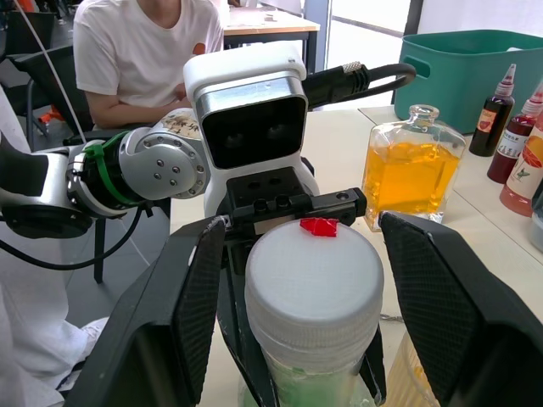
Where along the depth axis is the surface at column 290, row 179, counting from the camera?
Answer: Around 15.1 cm
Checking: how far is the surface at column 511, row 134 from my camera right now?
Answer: Around 44.7 cm
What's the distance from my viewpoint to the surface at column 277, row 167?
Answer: Around 15.4 cm
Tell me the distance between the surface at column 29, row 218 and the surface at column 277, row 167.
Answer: Around 21.3 cm
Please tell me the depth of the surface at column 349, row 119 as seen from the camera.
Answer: Around 67.1 cm
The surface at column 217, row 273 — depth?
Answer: Around 9.4 cm
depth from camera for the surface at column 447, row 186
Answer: Around 36.3 cm
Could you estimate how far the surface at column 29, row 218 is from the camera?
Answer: Around 25.1 cm
